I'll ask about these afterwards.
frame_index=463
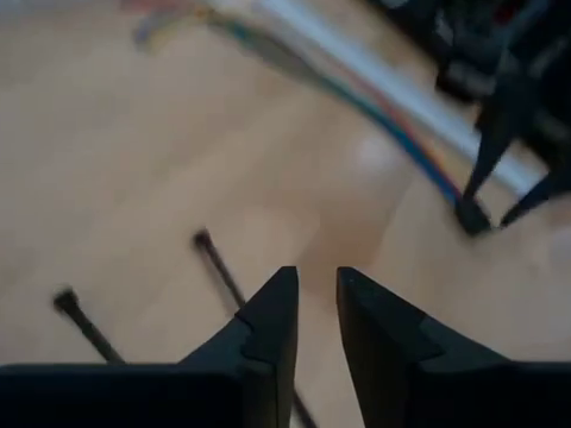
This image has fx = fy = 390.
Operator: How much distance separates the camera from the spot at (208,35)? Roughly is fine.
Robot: About 315 mm.
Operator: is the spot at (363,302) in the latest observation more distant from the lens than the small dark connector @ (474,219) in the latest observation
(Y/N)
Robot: N.
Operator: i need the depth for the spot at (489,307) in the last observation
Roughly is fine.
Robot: About 315 mm.
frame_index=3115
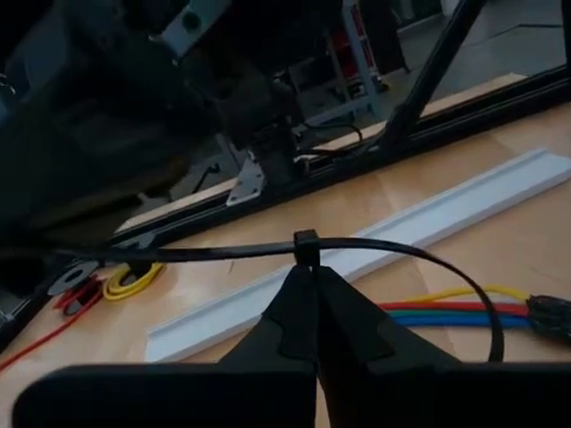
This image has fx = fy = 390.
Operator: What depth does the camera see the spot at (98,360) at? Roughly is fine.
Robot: About 348 mm.
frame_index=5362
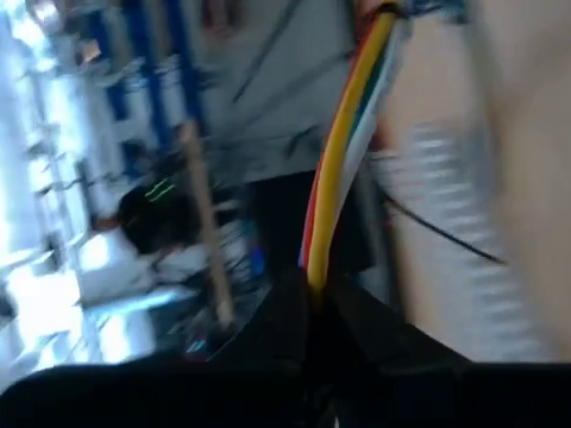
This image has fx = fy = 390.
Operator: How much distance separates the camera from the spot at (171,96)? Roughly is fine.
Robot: About 3937 mm.
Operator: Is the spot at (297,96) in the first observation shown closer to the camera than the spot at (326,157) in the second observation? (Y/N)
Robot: Y.
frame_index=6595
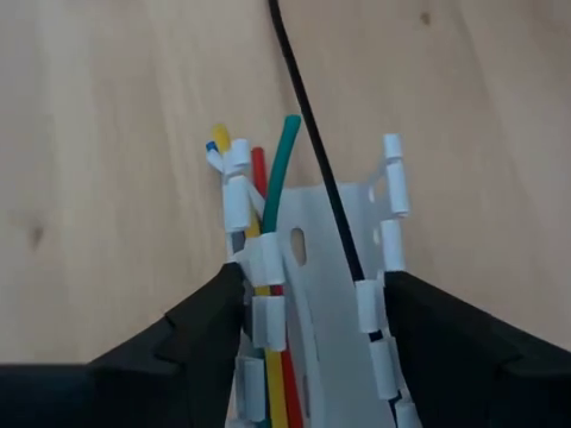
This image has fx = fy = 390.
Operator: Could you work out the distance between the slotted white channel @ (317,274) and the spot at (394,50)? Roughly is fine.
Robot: About 96 mm.
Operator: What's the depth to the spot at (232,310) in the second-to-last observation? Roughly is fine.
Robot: About 2763 mm.
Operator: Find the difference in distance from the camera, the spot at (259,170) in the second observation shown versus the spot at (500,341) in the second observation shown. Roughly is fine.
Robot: About 363 mm.
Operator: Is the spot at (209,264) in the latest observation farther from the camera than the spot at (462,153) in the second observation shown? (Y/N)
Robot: N.
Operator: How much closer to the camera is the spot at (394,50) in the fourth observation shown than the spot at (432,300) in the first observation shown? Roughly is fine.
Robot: 124 mm.
